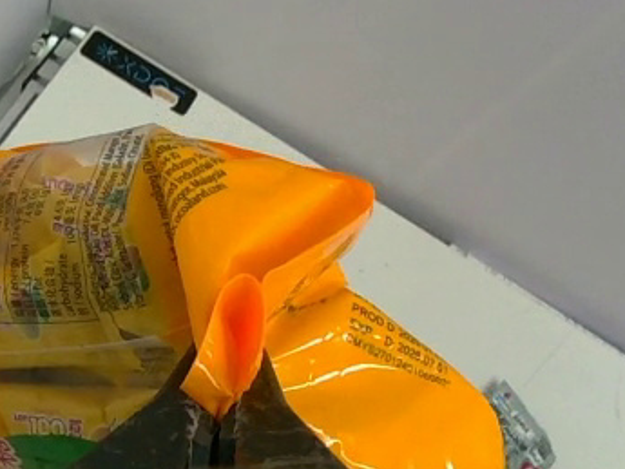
Guess how far point [540, 0] is from the lens. Use centimetres. Round it.
Approx. 51 cm
How far is it from point [29, 64] over to point [303, 341]? Use centimetres. Round it.
Approx. 58 cm
What is the depth value of point [69, 297]? Use centimetres. Round it.
Approx. 15 cm
Point [24, 323] is how far from the camera? Use centimetres. Round it.
Approx. 15 cm
How far is point [29, 64] from where the picture was taken? Use centimetres. Round it.
Approx. 64 cm
Say which is nearer to the lens: point [600, 181] or point [602, 408].
Point [600, 181]
How far back from the lens is point [303, 341]? Use centimetres. Round it.
Approx. 16 cm
